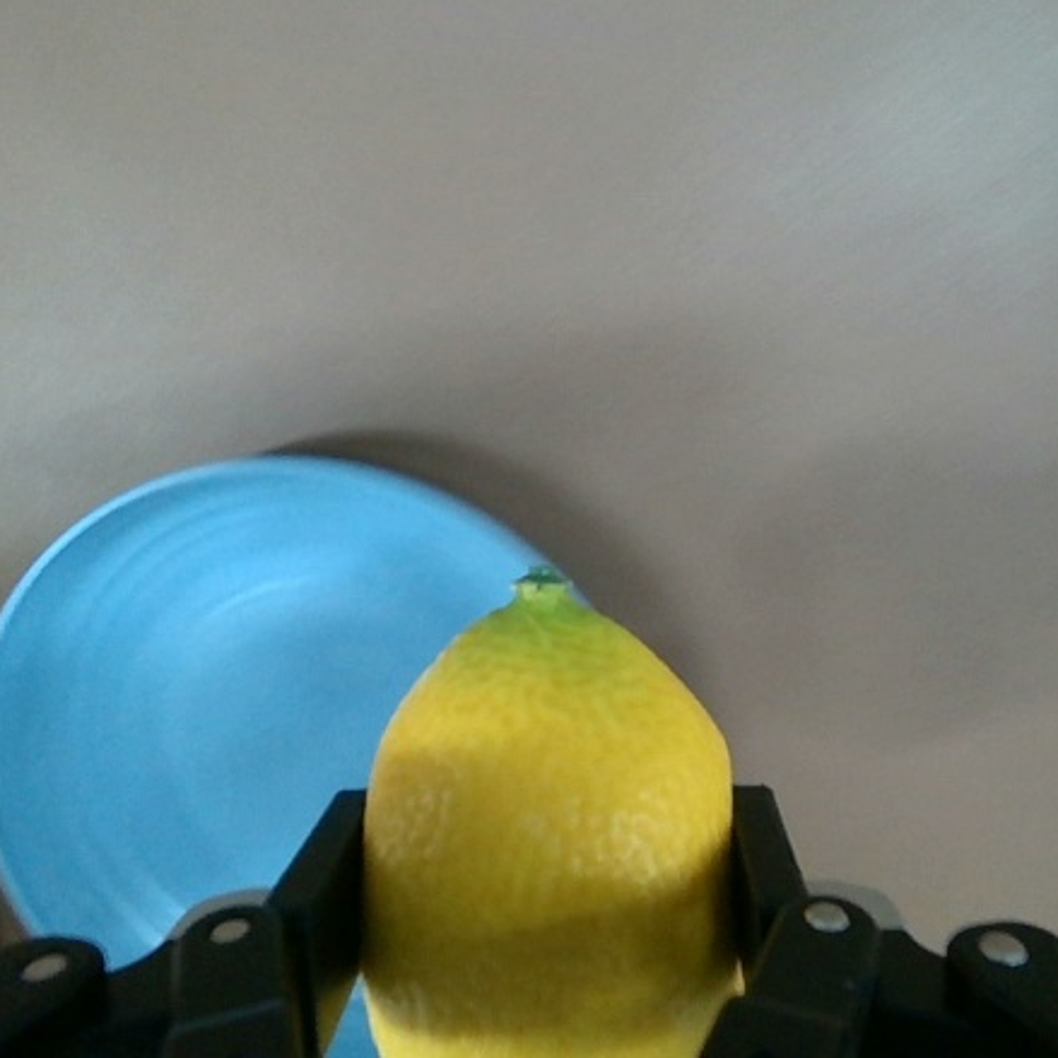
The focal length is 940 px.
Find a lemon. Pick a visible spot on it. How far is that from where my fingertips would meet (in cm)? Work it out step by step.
Where the fingertips would meet: pixel (554, 822), depth: about 16.4 cm
Lemon: pixel (548, 818), depth: about 12.9 cm
Forward = object depth - fingertip depth = 12.9 - 16.4 = -3.5 cm
Right of the fingertips: about 0.1 cm
Down from the fingertips: about -1.3 cm
Distance = sqrt(forward^2 + right^2 + down^2) = sqrt((-3.5)^2 + 0.1^2 + (-1.3)^2) = 3.7 cm
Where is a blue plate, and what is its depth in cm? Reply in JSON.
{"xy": [201, 661], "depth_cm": 27.2}
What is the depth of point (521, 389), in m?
0.256
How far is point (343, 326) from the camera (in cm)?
25.7
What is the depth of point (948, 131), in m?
0.233
